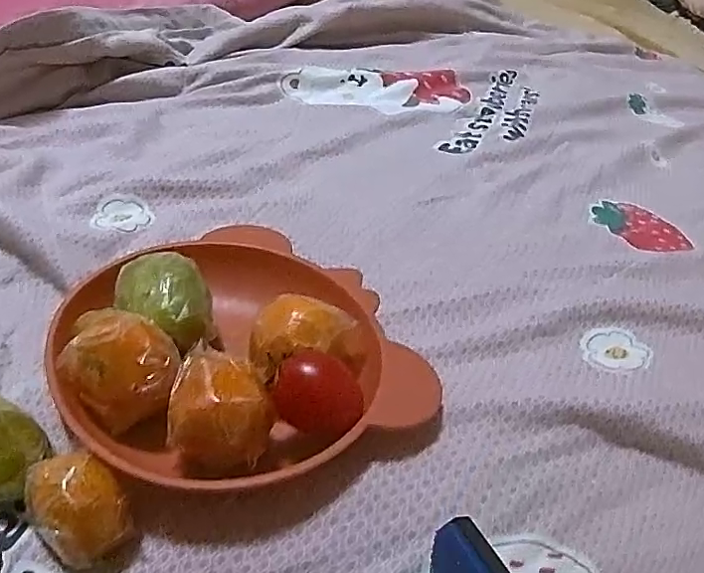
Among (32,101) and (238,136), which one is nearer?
(238,136)

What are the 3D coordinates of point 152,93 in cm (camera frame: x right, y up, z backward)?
(-16.6, 17.3, -49.4)

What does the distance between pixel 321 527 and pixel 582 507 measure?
9.7 cm

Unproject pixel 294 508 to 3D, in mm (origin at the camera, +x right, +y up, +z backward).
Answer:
(-18, -75, -197)

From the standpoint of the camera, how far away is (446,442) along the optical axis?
0.717 ft

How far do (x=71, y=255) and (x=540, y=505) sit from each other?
24.7 cm

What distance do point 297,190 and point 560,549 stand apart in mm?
246

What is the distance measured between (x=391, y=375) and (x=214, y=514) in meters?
0.083

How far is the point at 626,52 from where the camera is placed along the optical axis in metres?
0.784

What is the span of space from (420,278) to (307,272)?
0.189 ft

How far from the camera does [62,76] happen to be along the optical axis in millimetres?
464

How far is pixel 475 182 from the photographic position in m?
0.390

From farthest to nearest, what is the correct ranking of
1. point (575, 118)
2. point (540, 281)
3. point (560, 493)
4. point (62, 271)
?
point (575, 118) > point (540, 281) > point (62, 271) > point (560, 493)

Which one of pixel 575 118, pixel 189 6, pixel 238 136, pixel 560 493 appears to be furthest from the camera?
pixel 189 6

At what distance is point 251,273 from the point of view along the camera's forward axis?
0.293 meters

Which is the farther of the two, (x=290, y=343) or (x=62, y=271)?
(x=62, y=271)

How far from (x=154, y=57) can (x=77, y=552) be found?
1.536ft

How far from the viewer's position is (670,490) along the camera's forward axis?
8.29 inches

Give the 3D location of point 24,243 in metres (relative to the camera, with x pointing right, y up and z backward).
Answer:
(-0.174, 0.027, -0.293)

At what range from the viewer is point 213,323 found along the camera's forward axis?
261mm

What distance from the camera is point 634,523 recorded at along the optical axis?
19.9 centimetres

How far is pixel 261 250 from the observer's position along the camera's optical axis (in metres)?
0.298

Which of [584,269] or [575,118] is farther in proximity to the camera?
[575,118]
